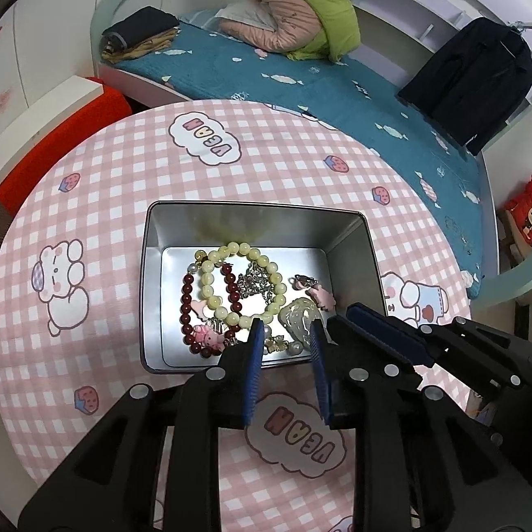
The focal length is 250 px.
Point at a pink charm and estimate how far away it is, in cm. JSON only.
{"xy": [323, 298], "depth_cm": 20.7}
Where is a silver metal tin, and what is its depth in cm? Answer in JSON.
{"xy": [325, 244], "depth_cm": 22.0}
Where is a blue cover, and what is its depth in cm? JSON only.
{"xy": [203, 71], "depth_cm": 70.2}
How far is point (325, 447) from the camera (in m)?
0.168
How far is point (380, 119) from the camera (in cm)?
91.9
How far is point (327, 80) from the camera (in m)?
0.923
